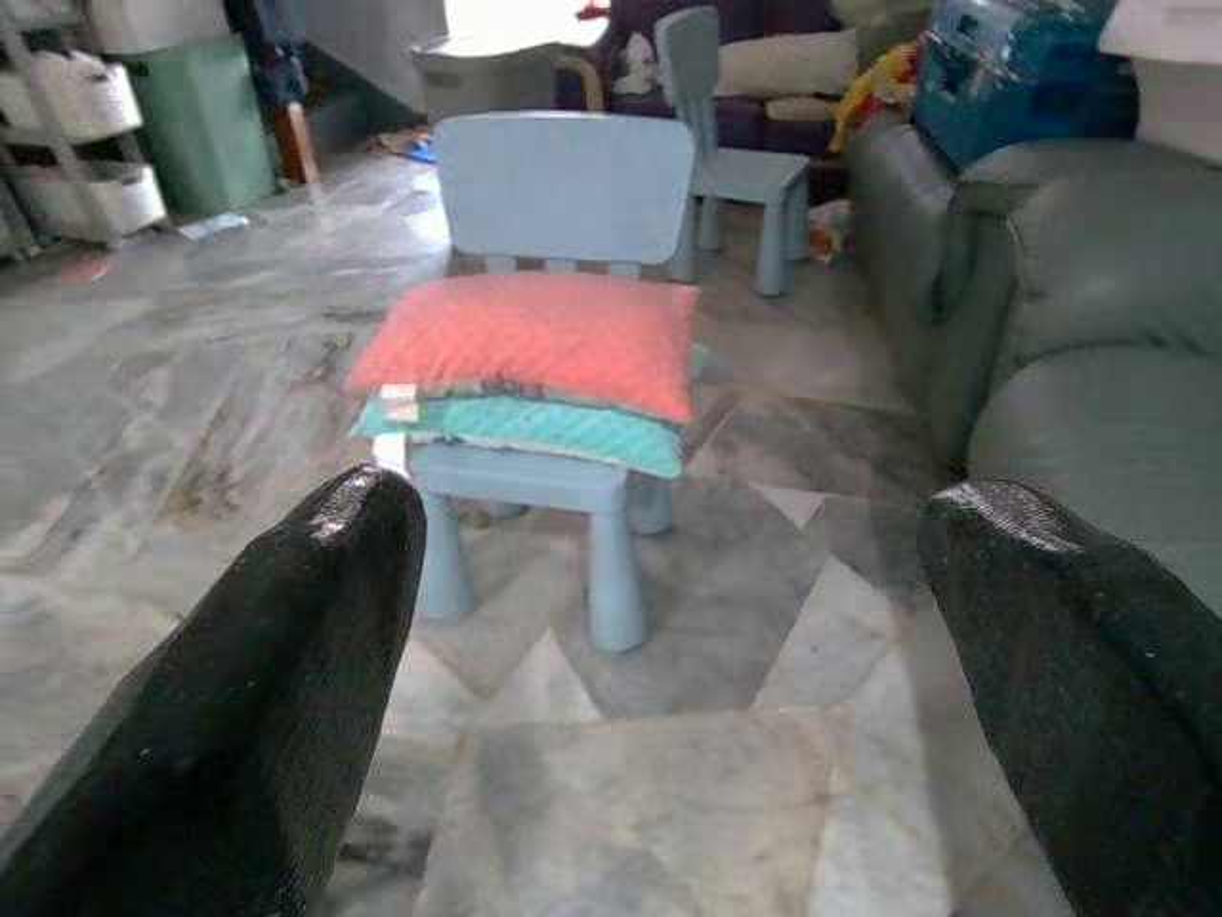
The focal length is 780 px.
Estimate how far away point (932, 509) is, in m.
0.10
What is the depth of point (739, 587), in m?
1.24
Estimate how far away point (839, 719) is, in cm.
103.9
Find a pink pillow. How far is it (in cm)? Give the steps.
Location: (587, 339)
Edges: (384, 324), (688, 353)
Size in the image = sqrt((688 - 384)**2 + (353 - 324)**2) = 305 px
Actual size ~ 41.4 cm
Distance = focal length * actual size / size in the image = 780 * 41.4 / 305 = 105.9 cm
